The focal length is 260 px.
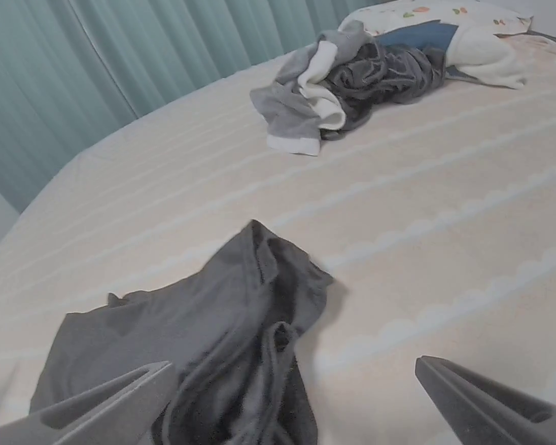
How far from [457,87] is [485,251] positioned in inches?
14.07

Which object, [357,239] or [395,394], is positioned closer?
[395,394]

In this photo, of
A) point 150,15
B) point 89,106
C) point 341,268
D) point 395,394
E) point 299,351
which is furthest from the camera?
point 89,106

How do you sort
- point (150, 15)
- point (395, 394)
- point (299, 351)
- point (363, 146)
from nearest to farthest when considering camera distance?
point (395, 394) → point (299, 351) → point (363, 146) → point (150, 15)

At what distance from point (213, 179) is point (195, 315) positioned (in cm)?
24.4

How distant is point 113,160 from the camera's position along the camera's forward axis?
0.769 metres

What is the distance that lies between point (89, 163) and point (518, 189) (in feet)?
4.217

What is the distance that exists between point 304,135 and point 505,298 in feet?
0.967

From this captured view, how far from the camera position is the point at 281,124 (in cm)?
38.0

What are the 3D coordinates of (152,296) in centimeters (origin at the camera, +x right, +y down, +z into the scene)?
(-12.4, 7.1, 24.0)

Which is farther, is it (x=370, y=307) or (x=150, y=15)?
(x=150, y=15)

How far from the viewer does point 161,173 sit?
0.497m

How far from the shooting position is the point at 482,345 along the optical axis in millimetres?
127

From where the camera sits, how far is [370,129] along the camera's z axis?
35.0 cm

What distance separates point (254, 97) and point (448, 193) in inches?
13.42

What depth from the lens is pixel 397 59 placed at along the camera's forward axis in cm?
34.7

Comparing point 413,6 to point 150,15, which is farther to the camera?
point 150,15

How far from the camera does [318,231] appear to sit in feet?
0.810

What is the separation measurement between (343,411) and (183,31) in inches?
67.20

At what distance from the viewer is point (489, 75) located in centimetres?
32.8

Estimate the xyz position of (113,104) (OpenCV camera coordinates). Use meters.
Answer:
(-1.048, -0.753, 1.447)

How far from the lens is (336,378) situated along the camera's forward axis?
0.149m

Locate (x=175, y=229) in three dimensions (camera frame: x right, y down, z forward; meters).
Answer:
(-0.134, 0.009, 0.333)
